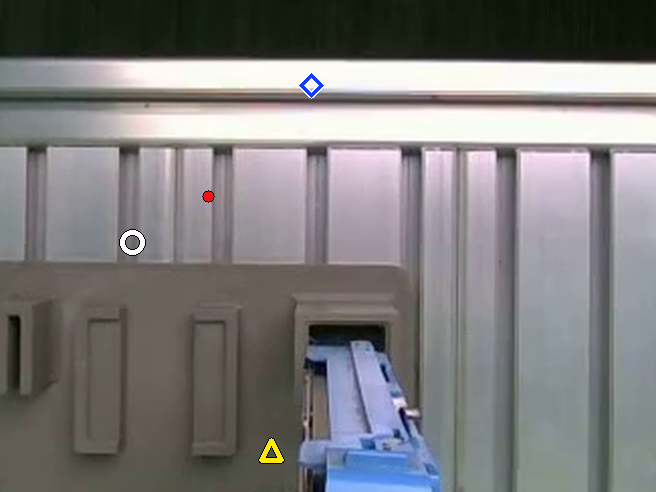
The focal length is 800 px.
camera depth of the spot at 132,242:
336 mm.
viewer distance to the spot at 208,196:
336 mm.
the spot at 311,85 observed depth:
334 mm.
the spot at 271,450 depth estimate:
331 mm.
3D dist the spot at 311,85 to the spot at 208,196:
64 mm.
